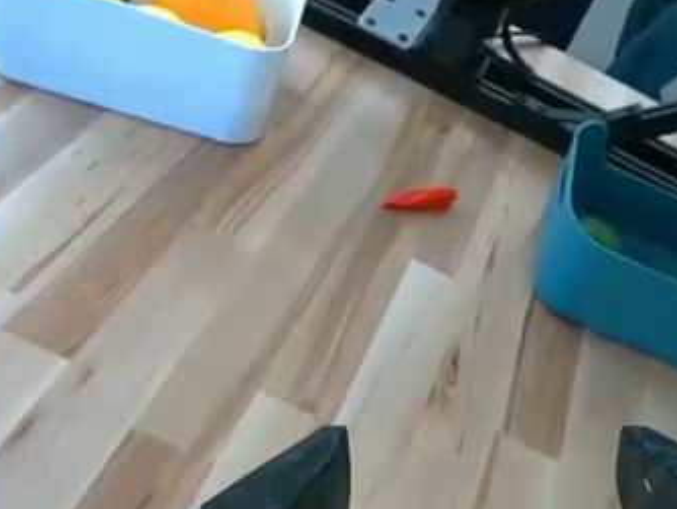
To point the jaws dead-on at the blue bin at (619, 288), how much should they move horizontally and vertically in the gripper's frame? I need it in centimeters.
11 cm right, then 5 cm down

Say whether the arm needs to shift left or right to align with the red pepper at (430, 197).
left

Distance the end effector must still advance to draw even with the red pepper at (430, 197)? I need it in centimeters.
approximately 39 cm

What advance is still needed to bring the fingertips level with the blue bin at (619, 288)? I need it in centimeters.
approximately 31 cm

